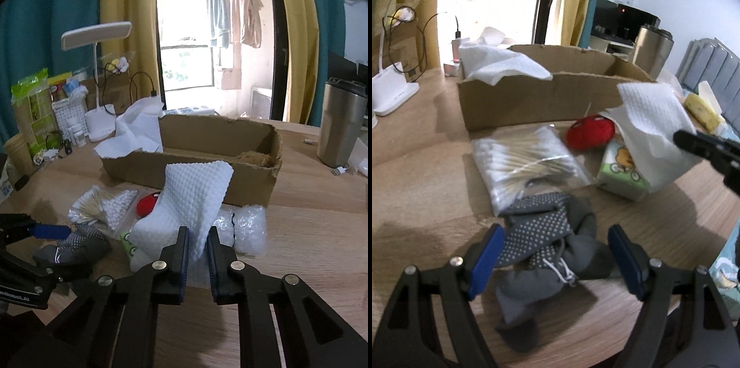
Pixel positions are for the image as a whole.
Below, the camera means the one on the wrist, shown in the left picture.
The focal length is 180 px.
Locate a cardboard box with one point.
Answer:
[199, 160]

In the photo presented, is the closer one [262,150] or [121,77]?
[262,150]

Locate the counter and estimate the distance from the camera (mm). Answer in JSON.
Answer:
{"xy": [314, 241], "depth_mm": 153}

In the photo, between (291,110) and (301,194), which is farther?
(291,110)

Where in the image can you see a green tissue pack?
(129, 241)

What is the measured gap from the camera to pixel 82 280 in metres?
0.146

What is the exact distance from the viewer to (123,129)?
0.234 m

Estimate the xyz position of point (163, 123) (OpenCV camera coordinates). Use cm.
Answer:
(-3.9, -11.4, 31.6)

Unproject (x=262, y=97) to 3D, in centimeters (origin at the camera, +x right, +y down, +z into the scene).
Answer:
(105.2, -118.5, 202.9)

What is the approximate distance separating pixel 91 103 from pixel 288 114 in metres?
0.928

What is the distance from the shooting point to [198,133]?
11.82 inches

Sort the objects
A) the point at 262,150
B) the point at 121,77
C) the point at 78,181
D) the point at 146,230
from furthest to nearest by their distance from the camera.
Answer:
the point at 121,77, the point at 78,181, the point at 262,150, the point at 146,230

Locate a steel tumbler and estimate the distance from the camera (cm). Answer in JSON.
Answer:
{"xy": [341, 123], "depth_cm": 19.3}

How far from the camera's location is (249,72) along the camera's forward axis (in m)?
2.002

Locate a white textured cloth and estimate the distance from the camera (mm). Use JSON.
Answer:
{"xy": [192, 198], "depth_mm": 133}

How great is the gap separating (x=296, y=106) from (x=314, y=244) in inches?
34.88

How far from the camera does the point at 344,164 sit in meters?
0.232

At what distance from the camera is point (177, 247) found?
0.304ft

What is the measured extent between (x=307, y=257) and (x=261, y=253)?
5.3cm

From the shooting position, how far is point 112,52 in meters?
0.470

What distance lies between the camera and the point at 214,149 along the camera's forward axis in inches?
11.98

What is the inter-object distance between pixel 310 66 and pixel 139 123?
95.8 cm
